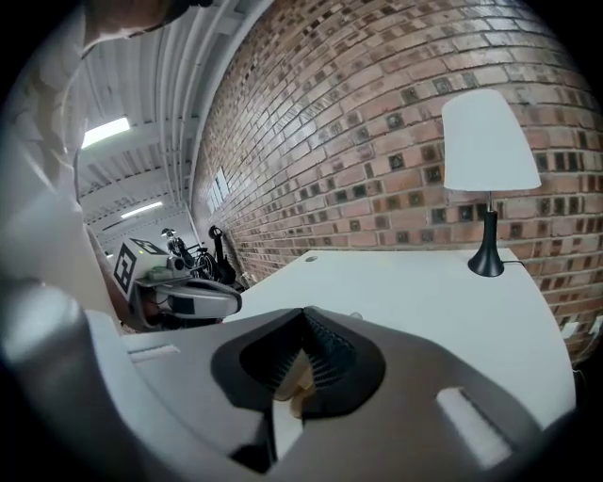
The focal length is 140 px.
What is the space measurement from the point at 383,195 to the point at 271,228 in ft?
2.341

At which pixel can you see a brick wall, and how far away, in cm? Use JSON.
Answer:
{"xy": [377, 142], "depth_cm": 36.2}

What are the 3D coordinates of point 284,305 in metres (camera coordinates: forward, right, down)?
(0.372, -0.055, 0.182)

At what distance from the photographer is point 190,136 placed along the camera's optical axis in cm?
159.2

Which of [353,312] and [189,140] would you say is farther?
[189,140]

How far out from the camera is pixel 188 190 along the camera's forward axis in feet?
9.580

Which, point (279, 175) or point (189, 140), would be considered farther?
point (189, 140)

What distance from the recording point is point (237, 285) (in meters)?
2.070

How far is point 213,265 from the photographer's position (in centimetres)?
171.1

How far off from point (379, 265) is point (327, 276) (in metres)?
0.167

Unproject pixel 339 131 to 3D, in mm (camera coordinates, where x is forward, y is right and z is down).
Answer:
(423, 125, -381)

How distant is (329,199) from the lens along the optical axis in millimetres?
565

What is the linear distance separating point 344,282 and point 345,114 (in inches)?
21.64

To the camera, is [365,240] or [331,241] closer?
[365,240]

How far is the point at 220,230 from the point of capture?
6.229ft

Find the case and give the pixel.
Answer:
(300, 389)

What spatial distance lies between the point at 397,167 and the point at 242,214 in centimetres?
118.2

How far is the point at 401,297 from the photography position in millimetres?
263

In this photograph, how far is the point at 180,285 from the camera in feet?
0.466
